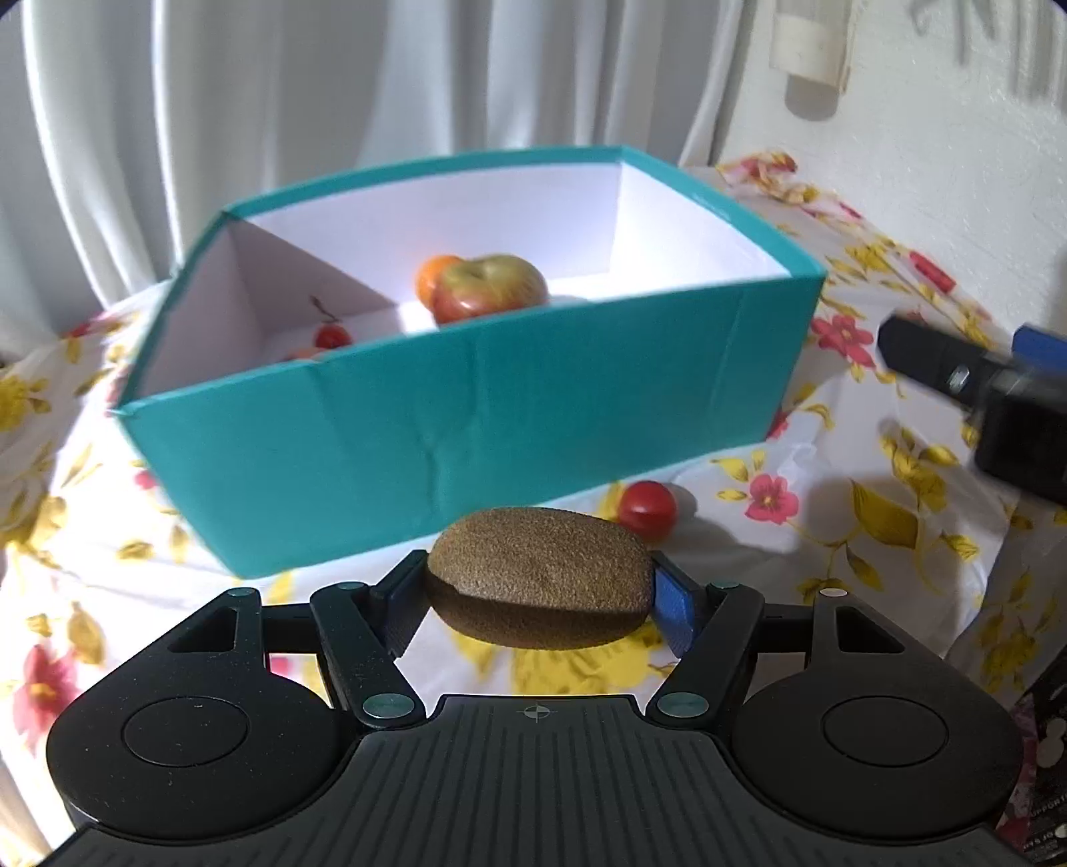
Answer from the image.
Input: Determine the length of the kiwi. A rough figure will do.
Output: 6 cm.
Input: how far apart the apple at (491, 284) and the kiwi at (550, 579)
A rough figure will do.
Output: 19 cm.
